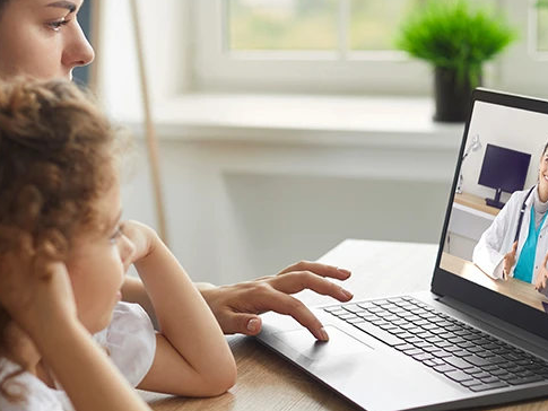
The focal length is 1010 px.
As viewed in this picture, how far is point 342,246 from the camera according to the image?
1.46m

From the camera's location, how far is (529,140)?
3.31ft

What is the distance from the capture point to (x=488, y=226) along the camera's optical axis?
1048 millimetres

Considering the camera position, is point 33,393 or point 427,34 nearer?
point 33,393

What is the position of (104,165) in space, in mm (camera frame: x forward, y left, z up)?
(652, 109, 26)

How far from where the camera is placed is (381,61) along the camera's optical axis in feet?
7.82

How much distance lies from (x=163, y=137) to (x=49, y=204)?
1607 millimetres

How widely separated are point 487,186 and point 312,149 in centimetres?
107

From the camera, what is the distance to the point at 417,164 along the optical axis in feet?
6.73

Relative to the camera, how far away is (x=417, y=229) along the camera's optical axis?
2.21 metres

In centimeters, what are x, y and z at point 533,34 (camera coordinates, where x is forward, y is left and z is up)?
(225, -57, 38)

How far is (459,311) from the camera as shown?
1.09m

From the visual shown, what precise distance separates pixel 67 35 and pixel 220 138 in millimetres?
1049

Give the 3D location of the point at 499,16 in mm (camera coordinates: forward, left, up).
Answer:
(2084, -462, 386)

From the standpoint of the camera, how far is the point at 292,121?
7.05 ft

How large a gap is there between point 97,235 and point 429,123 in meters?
1.49

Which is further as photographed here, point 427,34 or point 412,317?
point 427,34

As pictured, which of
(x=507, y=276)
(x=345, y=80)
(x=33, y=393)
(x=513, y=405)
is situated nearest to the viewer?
(x=33, y=393)

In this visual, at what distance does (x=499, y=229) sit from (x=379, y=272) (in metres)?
0.31

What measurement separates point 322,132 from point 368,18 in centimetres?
47

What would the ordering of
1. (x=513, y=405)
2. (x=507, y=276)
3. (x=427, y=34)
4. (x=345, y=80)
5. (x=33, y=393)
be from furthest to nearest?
(x=345, y=80)
(x=427, y=34)
(x=507, y=276)
(x=513, y=405)
(x=33, y=393)

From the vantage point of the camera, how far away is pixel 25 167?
2.02 feet
